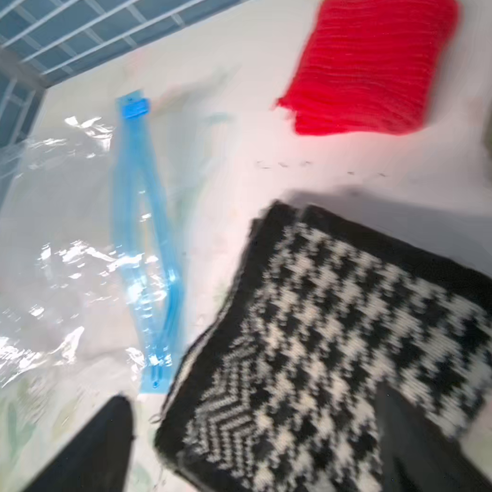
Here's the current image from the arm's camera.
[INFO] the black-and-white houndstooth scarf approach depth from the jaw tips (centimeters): 10
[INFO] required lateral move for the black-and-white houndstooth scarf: right
